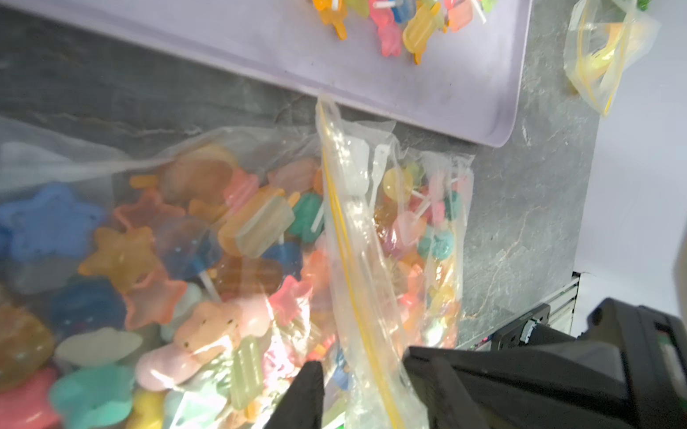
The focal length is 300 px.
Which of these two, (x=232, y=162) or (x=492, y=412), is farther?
(x=232, y=162)

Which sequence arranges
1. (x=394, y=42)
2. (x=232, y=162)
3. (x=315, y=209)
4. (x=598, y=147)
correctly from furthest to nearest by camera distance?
(x=598, y=147) → (x=394, y=42) → (x=315, y=209) → (x=232, y=162)

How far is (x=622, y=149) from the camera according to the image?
1.686 feet

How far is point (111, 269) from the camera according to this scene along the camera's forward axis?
10.4 cm

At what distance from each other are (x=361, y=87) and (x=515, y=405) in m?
0.15

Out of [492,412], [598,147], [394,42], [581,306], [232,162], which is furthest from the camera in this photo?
[581,306]

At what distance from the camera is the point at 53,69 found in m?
0.10

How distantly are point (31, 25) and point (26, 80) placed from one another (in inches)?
0.60

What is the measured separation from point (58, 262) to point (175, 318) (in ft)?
0.12

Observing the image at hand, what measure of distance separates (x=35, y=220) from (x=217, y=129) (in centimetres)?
6.2

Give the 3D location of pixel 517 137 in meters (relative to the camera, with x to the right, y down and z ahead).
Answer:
(0.190, -0.078, 0.307)

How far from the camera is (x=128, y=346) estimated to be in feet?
0.35

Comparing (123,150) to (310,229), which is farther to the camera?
(310,229)

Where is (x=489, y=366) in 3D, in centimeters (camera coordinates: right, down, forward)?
(5.3, 5.1, 10.5)

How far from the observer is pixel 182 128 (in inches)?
4.90

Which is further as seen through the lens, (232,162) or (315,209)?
(315,209)

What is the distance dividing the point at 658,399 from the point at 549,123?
1.191 feet

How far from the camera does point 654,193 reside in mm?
486

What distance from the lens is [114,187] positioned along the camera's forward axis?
10.5 cm

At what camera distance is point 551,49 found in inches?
12.98

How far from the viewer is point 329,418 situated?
0.612 feet

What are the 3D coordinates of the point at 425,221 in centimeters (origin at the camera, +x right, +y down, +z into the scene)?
(5.4, 0.4, 19.0)
